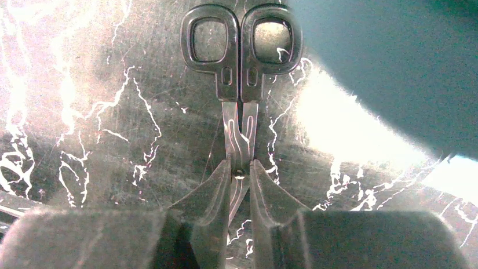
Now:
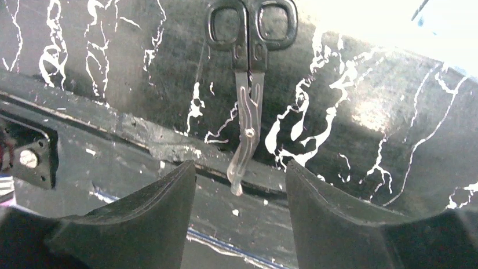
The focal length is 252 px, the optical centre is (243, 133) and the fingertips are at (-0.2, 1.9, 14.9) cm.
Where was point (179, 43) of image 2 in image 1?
[177, 161]
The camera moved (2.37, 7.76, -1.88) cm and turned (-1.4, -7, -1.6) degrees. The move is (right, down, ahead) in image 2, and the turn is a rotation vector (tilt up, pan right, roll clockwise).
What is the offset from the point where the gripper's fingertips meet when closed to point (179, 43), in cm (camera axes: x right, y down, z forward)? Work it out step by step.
Same point in image 1: (177, 161)
Lens distortion: small
Without the rotation = (177, 161) rotated by (1.4, 7, 1.6) degrees = (208, 153)
Disparity in y = 153 − 43 = 110 px
Pixels from centre = 153 − 133 = 20 px
Depth = (focal length × move down − pixels from centre × move ahead) ÷ disparity = (252 × 7.76 − 20 × (-1.88)) ÷ 110 = (1955.52 − (-37.6)) ÷ 110 = 1993.12 ÷ 110 = 18.1 cm
Right of the camera = (x − centre x) × depth ÷ focal length = (179 − 243) × 18.1 ÷ 252 = -4.6 cm
Down from the camera = (y − centre y) × depth ÷ focal length = (43 − 133) × 18.1 ÷ 252 = -6.5 cm
Offset = (right, down, depth) − fingertips = (-4.6, -6.5, 18.1) − (-0.2, 1.9, 14.9) = (-4.4, -8.4, 3.2) cm
Between the fingers? no
